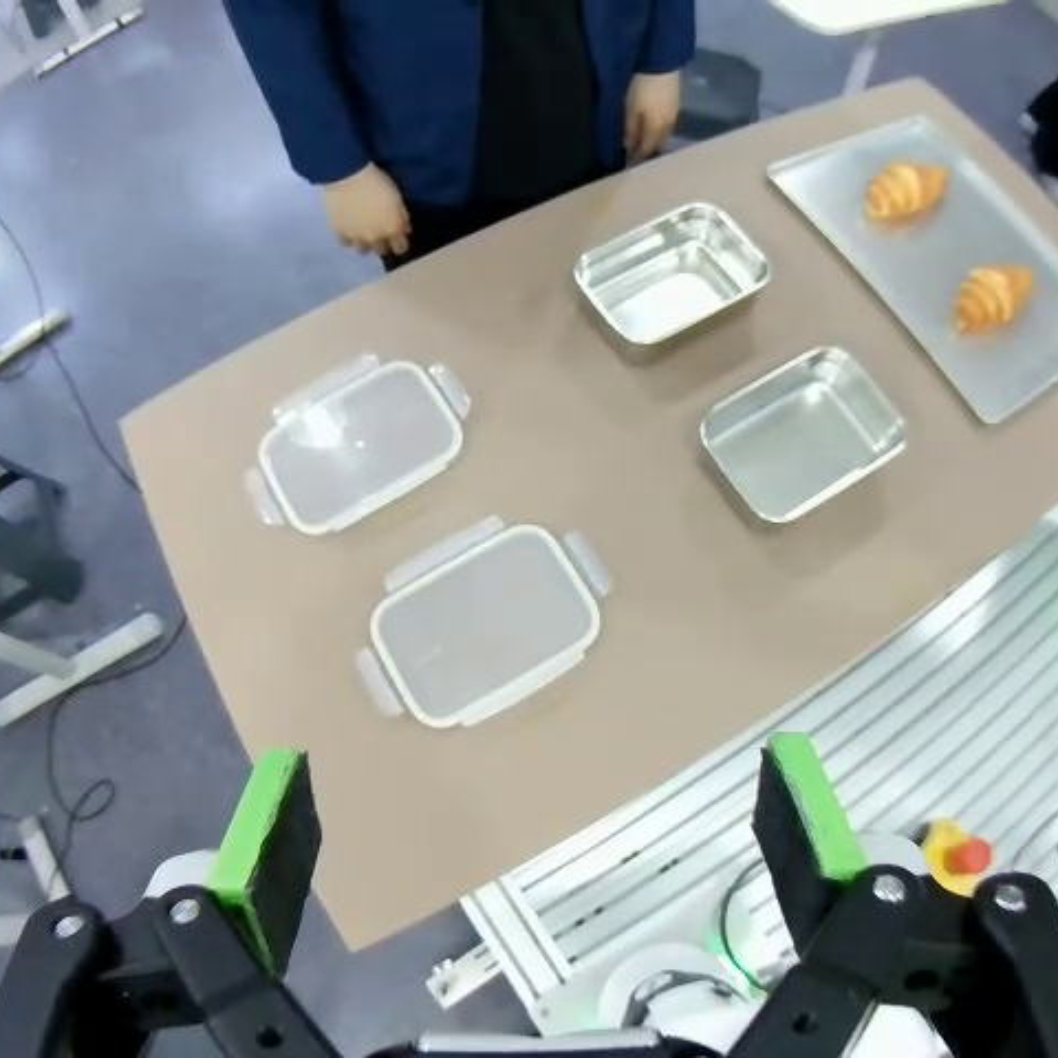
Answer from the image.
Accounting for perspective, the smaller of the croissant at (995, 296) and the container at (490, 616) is the croissant.
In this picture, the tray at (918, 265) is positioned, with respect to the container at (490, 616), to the right.
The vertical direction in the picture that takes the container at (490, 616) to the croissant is up.
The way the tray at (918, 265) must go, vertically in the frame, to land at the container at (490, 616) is down.
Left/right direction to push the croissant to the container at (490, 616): left.
